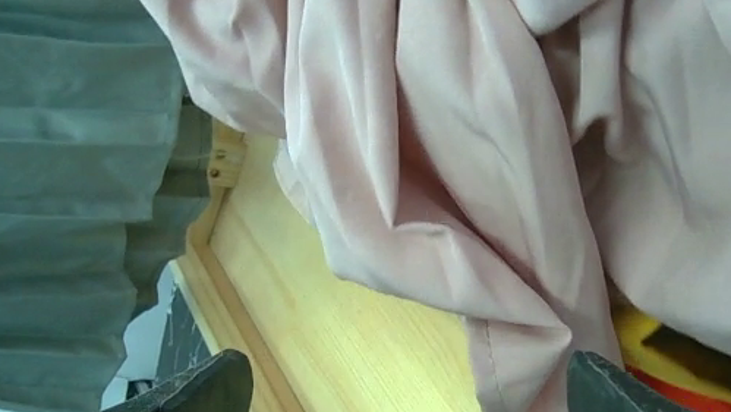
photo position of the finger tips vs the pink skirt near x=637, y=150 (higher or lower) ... Lower.
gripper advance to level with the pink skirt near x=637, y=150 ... 5.4 cm.
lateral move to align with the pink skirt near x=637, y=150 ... 6.2 cm right.
